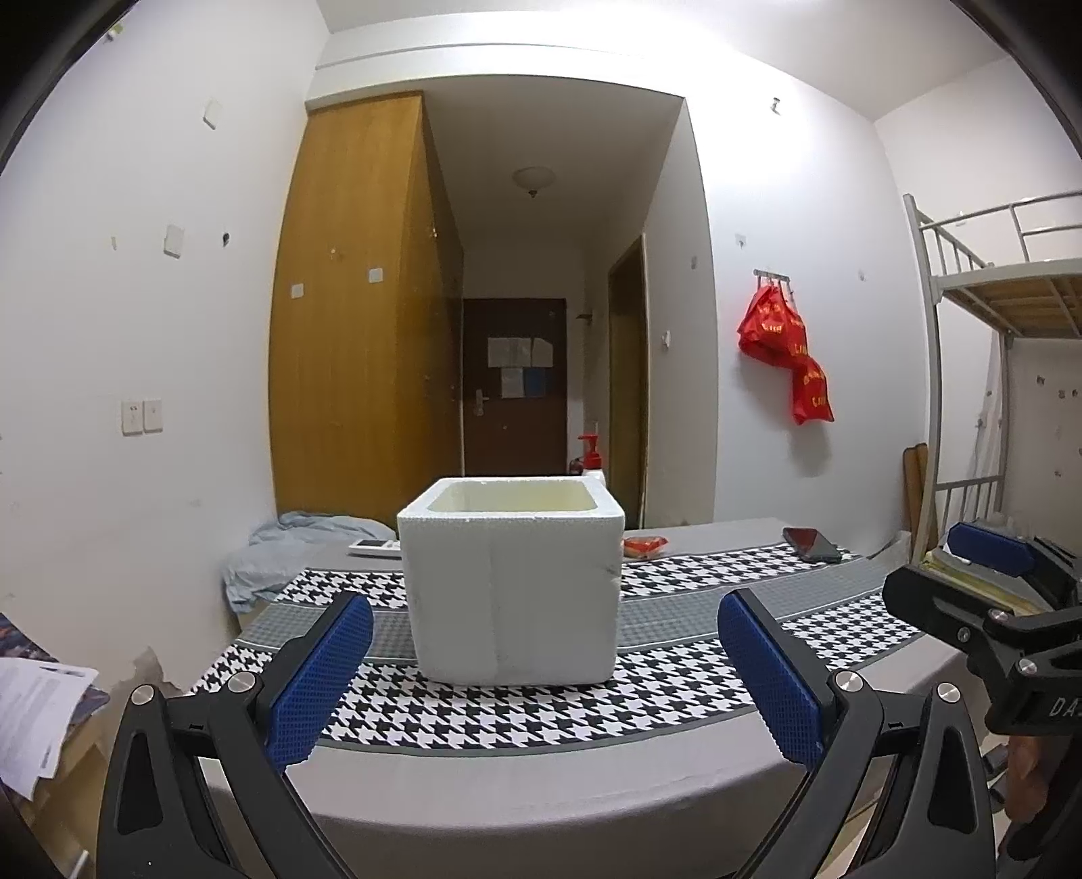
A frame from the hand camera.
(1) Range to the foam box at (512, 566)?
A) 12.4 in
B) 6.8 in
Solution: A
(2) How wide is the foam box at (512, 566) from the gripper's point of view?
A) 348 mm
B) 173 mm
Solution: B
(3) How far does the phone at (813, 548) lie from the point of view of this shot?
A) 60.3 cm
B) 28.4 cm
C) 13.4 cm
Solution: A
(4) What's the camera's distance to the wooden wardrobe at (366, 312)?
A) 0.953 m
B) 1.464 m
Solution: B
